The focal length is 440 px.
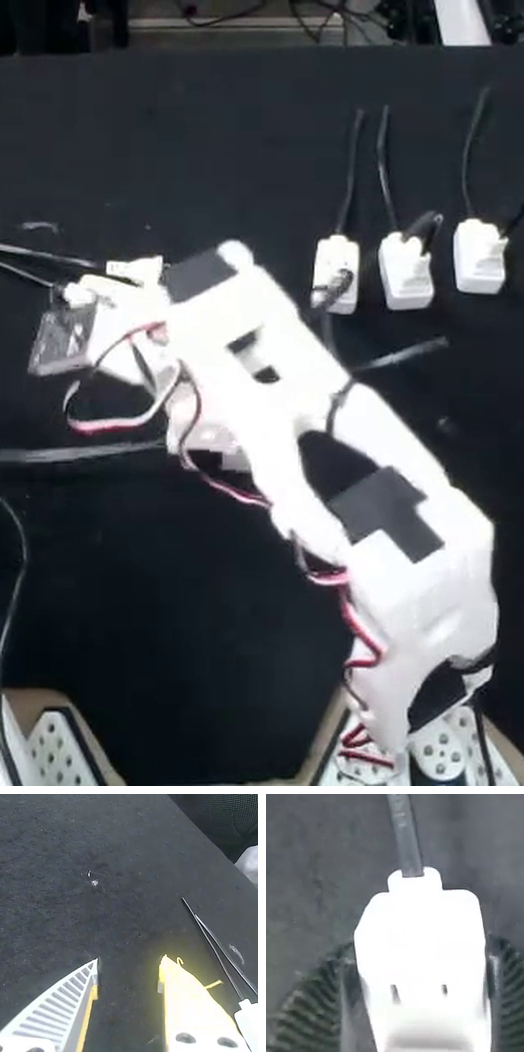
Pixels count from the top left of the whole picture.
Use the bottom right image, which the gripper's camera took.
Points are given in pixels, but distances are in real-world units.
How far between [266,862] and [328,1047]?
0.081 meters

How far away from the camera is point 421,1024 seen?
12.1 centimetres

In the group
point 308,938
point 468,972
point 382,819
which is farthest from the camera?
point 308,938

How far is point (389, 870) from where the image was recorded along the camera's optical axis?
0.145 meters

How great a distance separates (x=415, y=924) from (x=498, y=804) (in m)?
0.044

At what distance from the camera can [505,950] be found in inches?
4.90

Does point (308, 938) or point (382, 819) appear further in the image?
point (308, 938)

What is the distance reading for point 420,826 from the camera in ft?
0.442

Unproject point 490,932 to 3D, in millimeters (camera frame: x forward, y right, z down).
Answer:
(152, 33, 3)

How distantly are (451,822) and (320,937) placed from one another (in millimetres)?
67

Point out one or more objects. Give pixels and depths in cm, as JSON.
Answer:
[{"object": "white two-prong plug", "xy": [420, 943], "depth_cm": 11.2}]

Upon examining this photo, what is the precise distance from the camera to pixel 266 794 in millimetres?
139

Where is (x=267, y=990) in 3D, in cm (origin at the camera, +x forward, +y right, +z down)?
(18.9, -5.1, 2.7)

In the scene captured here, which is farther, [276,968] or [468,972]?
[276,968]

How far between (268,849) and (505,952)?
8.4cm

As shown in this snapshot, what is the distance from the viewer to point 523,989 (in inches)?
4.22

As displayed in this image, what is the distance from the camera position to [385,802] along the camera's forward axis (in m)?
0.133

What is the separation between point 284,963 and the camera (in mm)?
179
